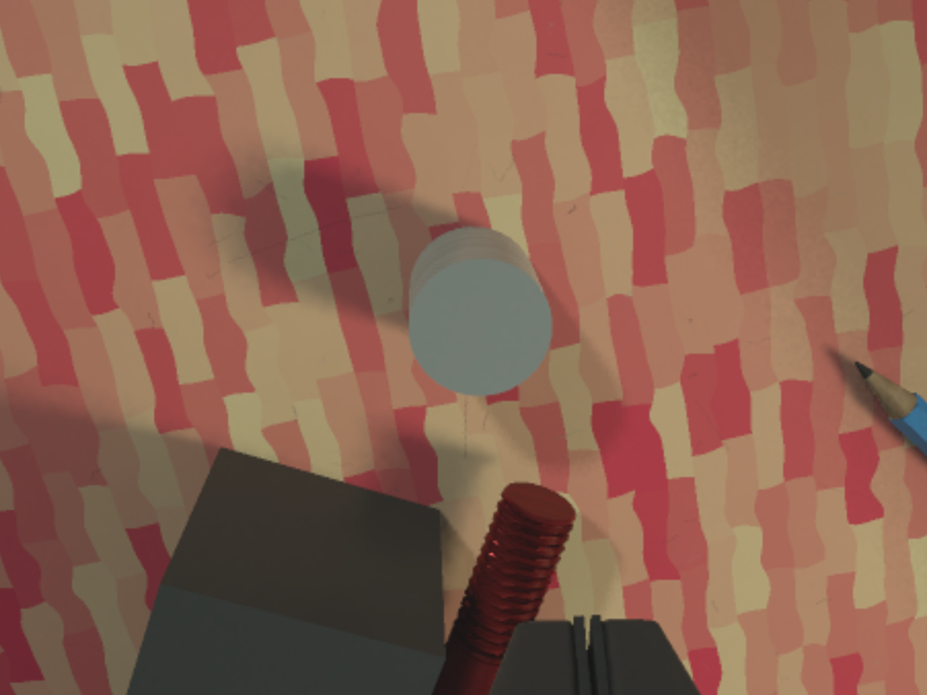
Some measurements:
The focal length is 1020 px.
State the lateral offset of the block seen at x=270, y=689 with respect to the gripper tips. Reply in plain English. Taken left-right from the claw, the block seen at x=270, y=689 is located 57 mm to the left.
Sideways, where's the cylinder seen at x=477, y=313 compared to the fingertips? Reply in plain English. The lateral shift required before the jaws line up with the cylinder seen at x=477, y=313 is 13 mm to the left.
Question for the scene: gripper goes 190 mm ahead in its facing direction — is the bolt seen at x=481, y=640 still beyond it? No
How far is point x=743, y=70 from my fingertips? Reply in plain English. Measured from the fingertips, point x=743, y=70 is 170 mm away.
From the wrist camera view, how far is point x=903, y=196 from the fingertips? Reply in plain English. Distance from the claw tips to point x=903, y=196 is estimated at 184 mm.
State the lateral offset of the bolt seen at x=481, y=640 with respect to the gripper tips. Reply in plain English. The side offset from the fingertips to the bolt seen at x=481, y=640 works out to 14 mm to the left.
